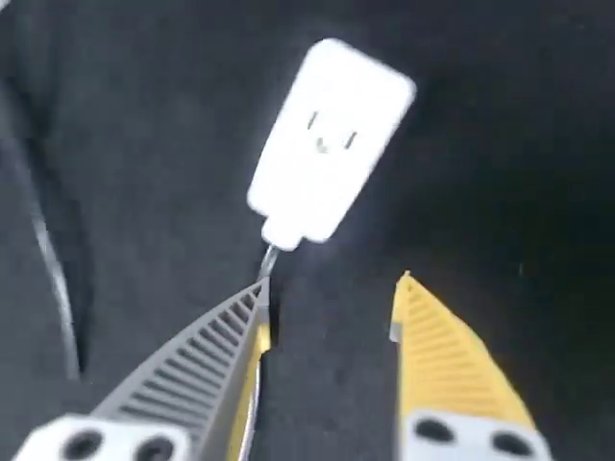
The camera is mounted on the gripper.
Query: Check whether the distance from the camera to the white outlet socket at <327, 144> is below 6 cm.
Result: No.
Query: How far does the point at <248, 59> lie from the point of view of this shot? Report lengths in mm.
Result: Approximately 140 mm.
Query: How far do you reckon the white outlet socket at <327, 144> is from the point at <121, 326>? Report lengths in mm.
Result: Approximately 108 mm.
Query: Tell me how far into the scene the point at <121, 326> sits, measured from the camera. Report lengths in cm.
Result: Approximately 16.9 cm.
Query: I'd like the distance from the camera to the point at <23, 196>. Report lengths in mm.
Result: Approximately 166 mm.
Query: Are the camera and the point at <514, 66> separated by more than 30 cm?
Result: No.
